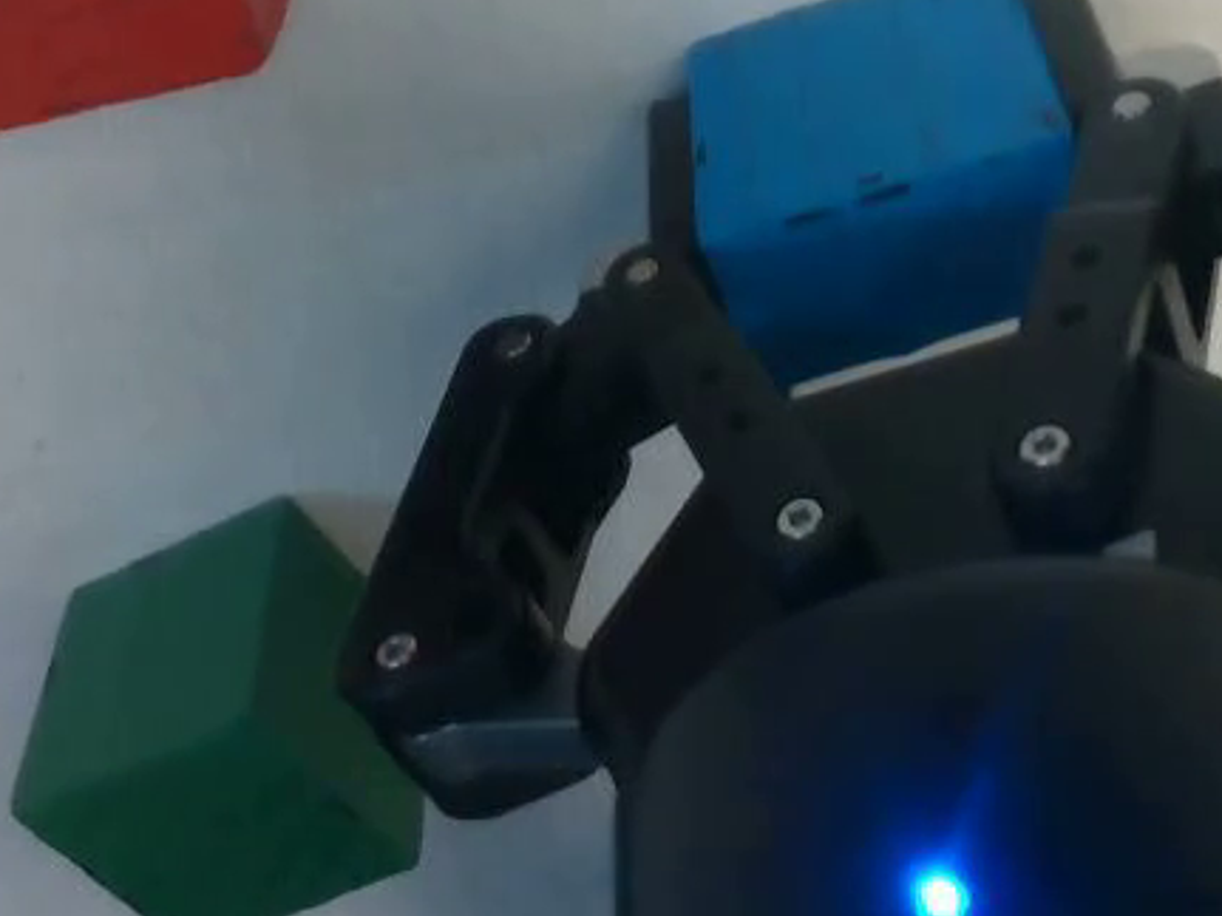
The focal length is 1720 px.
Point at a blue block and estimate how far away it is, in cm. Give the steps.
Pixel: (880, 163)
Edge pixels: (694, 233), (1068, 110)
Size in the image = sqrt((1068 - 694)^2 + (233 - 110)^2) = 394 px
Real size: about 4.9 cm
Depth = focal length * real size / size in the image = 1720 * 4.9 / 394 = 21.4 cm
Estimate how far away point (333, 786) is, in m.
0.284
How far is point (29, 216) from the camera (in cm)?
27.3
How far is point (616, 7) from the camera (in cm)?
25.5
